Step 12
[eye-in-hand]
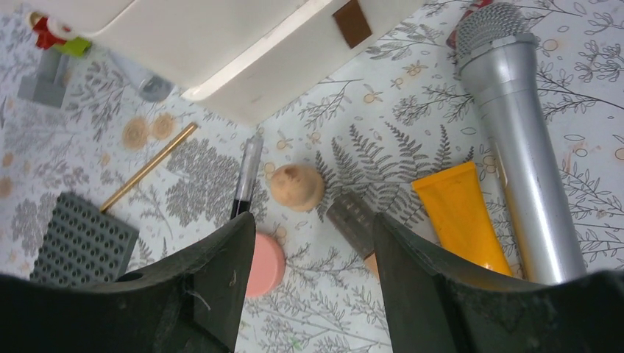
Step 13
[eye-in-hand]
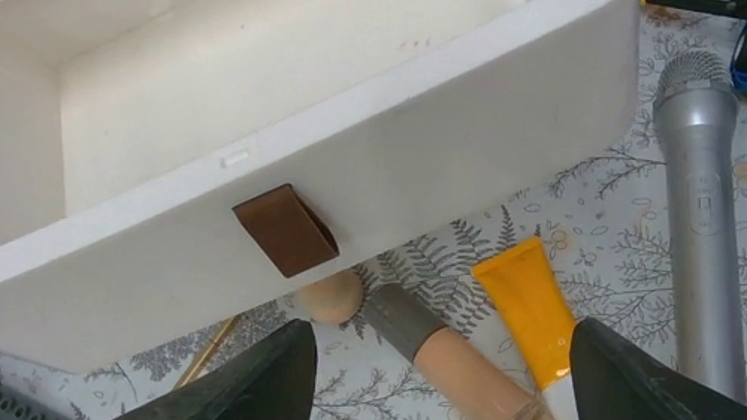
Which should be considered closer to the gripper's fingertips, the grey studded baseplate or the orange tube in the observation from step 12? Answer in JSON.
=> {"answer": "orange tube"}
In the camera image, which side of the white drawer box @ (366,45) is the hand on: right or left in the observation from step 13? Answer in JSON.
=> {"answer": "right"}
